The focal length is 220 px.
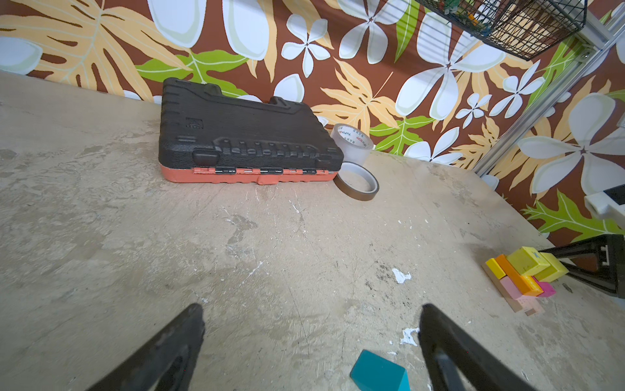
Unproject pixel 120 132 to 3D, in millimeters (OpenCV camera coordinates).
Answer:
(-271, -80, 312)

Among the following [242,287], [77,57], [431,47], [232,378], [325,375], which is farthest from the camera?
[431,47]

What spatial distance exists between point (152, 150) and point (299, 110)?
0.853 ft

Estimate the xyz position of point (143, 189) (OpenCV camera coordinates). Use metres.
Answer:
(-0.199, -0.004, 0.260)

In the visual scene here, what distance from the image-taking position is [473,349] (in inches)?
2.68

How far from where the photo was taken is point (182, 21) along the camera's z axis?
1.175 ft

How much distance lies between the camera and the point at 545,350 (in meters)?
0.30

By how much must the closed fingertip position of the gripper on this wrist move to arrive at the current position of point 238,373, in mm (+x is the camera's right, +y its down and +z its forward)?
(-57, 84, 81)

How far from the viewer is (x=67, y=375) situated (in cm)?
14.4

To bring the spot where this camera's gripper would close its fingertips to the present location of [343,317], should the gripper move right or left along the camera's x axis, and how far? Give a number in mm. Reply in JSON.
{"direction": "right", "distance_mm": 35}

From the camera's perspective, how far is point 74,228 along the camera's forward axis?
0.676 ft

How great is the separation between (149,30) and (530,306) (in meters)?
0.72

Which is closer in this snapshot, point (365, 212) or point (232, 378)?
point (232, 378)

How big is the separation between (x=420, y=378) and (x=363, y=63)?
0.50m

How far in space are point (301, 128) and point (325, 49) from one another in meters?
0.17

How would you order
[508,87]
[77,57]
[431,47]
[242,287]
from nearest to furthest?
[242,287] → [77,57] → [431,47] → [508,87]

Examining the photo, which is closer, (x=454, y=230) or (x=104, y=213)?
(x=104, y=213)

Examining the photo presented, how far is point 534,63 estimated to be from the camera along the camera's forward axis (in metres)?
0.56

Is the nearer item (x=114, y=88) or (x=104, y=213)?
(x=104, y=213)

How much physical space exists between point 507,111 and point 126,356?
0.93 meters

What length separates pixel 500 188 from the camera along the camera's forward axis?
73.6 centimetres

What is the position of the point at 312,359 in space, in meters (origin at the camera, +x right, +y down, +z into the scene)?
(0.001, 0.141, 0.199)

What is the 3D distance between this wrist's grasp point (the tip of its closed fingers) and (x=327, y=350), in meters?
0.15

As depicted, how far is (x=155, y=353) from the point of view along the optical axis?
0.07 m

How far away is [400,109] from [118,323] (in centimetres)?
62.0

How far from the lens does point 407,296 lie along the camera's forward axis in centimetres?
28.4

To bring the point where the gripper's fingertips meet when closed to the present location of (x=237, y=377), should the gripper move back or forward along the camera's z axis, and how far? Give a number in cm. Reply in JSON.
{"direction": "forward", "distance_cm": 7.9}
